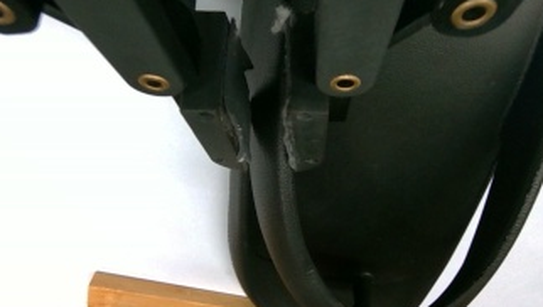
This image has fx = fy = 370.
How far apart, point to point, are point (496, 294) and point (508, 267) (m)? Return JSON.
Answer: {"estimate_m": 0.030}
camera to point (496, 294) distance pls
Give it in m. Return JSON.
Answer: {"estimate_m": 0.236}
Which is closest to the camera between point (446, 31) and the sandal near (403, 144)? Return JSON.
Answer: {"estimate": "point (446, 31)"}
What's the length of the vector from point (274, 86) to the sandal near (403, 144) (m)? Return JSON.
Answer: {"estimate_m": 0.086}
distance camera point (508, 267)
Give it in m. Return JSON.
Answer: {"estimate_m": 0.218}
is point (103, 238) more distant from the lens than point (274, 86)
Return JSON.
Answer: {"estimate": true}
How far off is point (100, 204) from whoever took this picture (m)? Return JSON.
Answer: {"estimate_m": 0.188}
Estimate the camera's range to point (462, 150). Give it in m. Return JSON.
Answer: {"estimate_m": 0.156}
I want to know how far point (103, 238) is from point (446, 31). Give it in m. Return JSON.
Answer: {"estimate_m": 0.197}
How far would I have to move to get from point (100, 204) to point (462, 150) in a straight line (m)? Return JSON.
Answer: {"estimate_m": 0.175}
